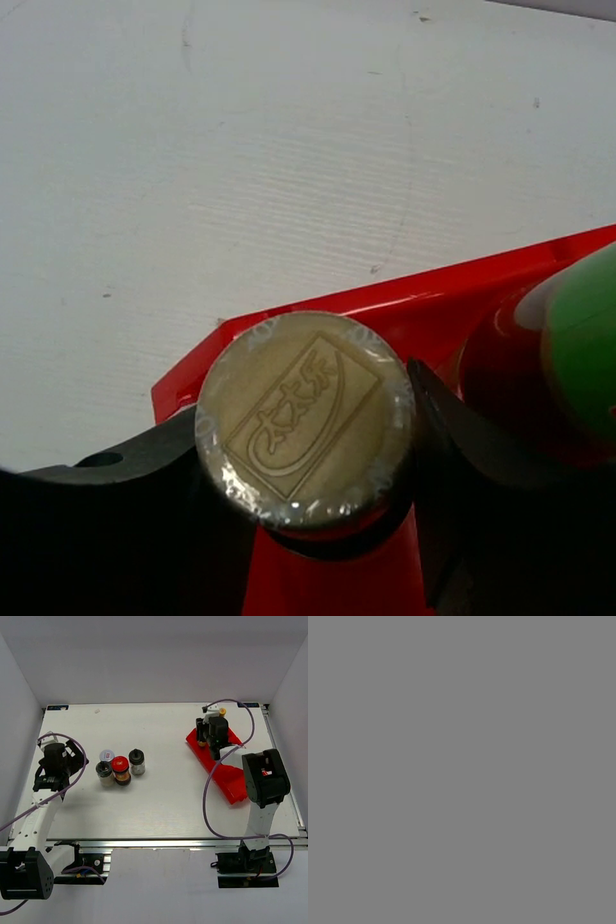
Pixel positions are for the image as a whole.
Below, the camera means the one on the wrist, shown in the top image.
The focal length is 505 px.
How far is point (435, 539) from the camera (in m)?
0.08
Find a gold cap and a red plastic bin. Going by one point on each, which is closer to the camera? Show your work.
Gold cap: at (296, 430), depth ≈ 8.0 cm
Red plastic bin: at (375, 308), depth ≈ 15.1 cm
Depths: 8.0 < 15.1
Closer: gold cap
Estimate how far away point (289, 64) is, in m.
0.27
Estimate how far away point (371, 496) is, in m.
0.07
